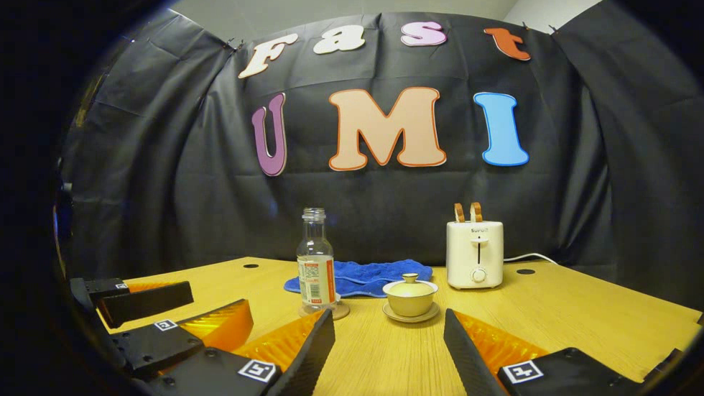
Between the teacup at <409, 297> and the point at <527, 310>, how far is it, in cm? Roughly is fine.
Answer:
Somewhere around 23 cm.
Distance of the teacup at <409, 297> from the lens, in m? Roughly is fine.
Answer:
Around 0.31 m.
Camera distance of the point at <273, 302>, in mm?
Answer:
The point at <273, 302> sits about 418 mm away.
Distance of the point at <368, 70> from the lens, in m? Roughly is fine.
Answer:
It's 0.76 m away.
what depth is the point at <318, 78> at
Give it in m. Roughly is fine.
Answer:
0.80 m.
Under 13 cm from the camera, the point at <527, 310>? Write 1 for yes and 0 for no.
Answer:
0
